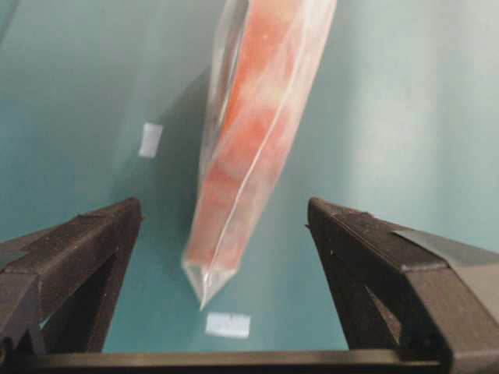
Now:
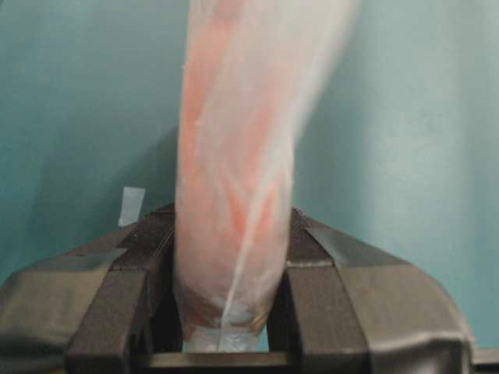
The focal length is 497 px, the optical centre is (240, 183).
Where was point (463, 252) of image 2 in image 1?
[430, 202]
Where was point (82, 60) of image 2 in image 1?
[120, 20]
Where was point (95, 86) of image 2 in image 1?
[131, 43]
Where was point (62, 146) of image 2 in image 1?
[101, 89]
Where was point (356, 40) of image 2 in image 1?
[353, 23]
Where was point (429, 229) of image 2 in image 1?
[403, 182]
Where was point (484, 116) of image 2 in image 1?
[455, 94]
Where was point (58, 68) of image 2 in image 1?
[100, 25]
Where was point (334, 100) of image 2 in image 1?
[331, 71]
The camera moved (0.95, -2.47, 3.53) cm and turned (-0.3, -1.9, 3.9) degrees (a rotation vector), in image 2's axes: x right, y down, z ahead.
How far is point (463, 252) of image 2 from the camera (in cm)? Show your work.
Same point in image 1: (430, 202)
Lens distortion: small
With the camera's turn undone = (430, 202) rotated by (0.3, 1.9, -3.9) degrees = (450, 186)
Parallax in y = 186 - 252 = -66 px
Pixels from centre = 186 - 183 = 3 px
Depth = (focal length · move down - pixels from centre · move ahead) / parallax = (497 · (-2.47) - 3 · 3.53) / (-66) = (-1227.59 - 10.59) / (-66) = -1238.18 / (-66) = 18.8 cm
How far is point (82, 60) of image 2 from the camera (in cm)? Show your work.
Same point in image 1: (120, 20)
Lens distortion: small
With the camera's turn undone = (120, 20) rotated by (0.3, 1.9, -3.9) degrees = (126, 26)
Parallax in x = 126 - 82 = 44 px
Pixels from centre = 126 - 240 = -114 px
Depth = (focal length · move right - pixels from centre · move ahead) / parallax = (497 · 0.95 - (-114) · 3.53) / 44 = (472.15 - (-402.42)) / 44 = 874.57 / 44 = 19.9 cm
